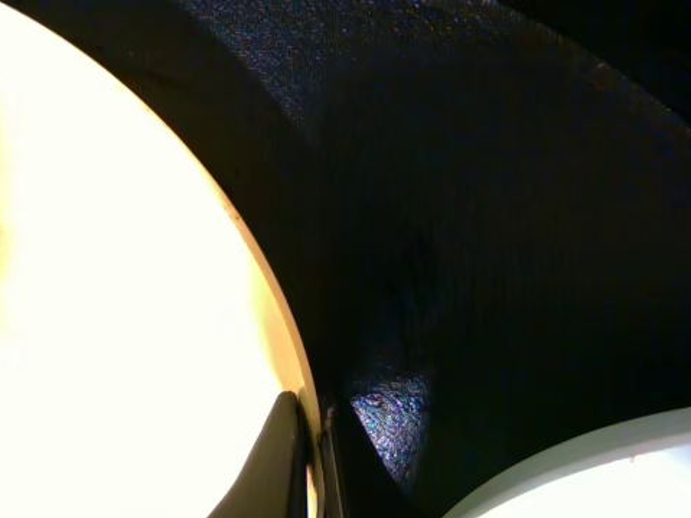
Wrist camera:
Query: What's the camera depth reading for the spot at pixel (103, 355) in inches? Reply in plain English.
Result: It's about 4.2 inches away.
Query: What's the depth to the spot at pixel (283, 215) in inches? Reply in plain English.
Result: The spot at pixel (283, 215) sits about 3.9 inches away.
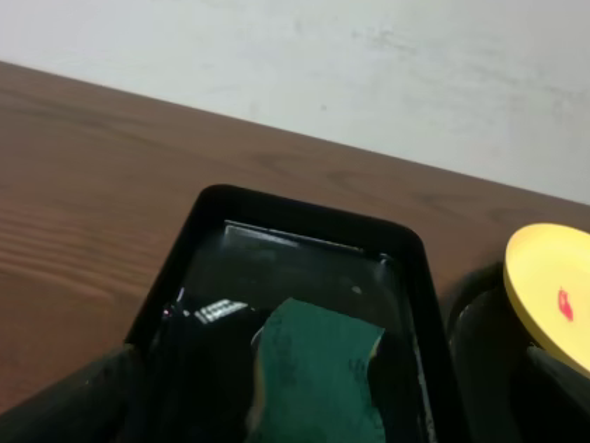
Query: What's the camera depth reading for the spot at pixel (572, 278) in inches? Reply in plain English.
Result: It's about 16.0 inches away.
Query: What's the depth to the spot at pixel (519, 335) in inches? Reply in plain English.
Result: The spot at pixel (519, 335) sits about 14.0 inches away.
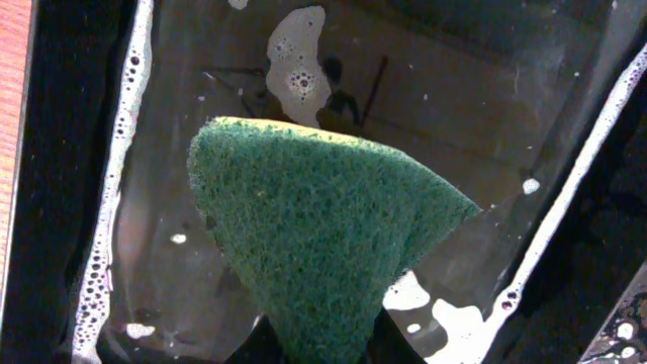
Query: What's the camera depth reading for the spot at pixel (141, 156) in inches? Reply in plain English.
Result: It's about 4.6 inches away.
Query: What's the depth to the spot at pixel (595, 263) in inches? Reply in plain English.
Result: The spot at pixel (595, 263) sits about 4.8 inches away.
